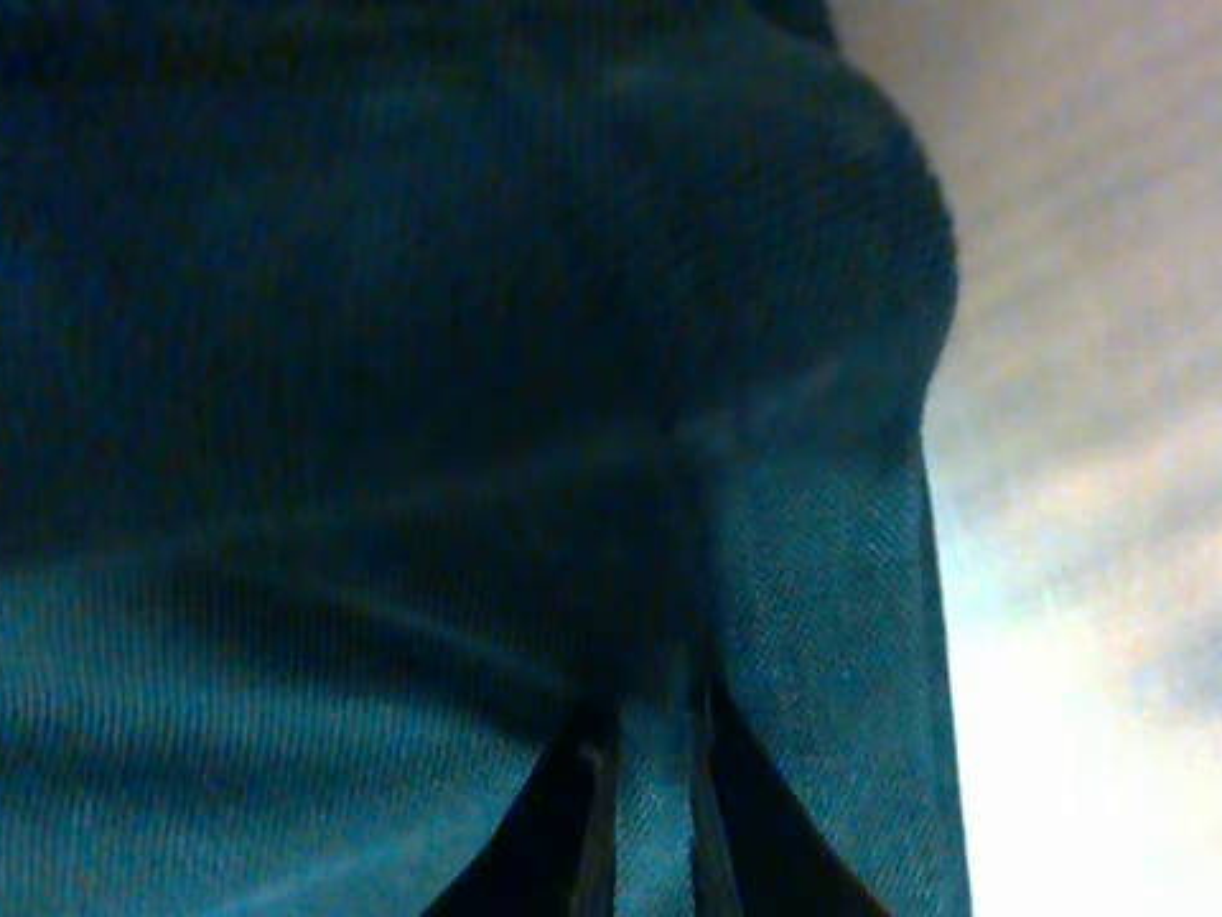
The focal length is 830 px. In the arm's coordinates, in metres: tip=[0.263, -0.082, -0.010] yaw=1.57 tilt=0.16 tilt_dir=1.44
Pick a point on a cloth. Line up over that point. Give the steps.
Cloth: at (395, 314)
Going straight down, the gripper lands at: (642, 744)
Offset right in the picture ~ -0.022 m
Offset up in the picture ~ 0.051 m
Picture right, in the arm's axes = (cos(yaw), sin(yaw)) = (cos(1.57), sin(1.57)) = (0.001, 1.000)
Picture up, in the arm's axes = (-sin(yaw), cos(yaw)) = (-1.000, 0.001)
Move = offset right * picture right + offset up * picture up = -0.022 * (0.001, 1.000) + 0.051 * (-1.000, 0.001) = (-0.051, -0.022) m
Target = tip + move = (0.263, -0.082) + (-0.051, -0.022) = (0.212, -0.104) m
Length of the move = sqrt((-0.051)**2 + (-0.022)**2) = 0.056 m
Lined up before moving (within 0.02 m)? 0.056 >= 0.02, so no
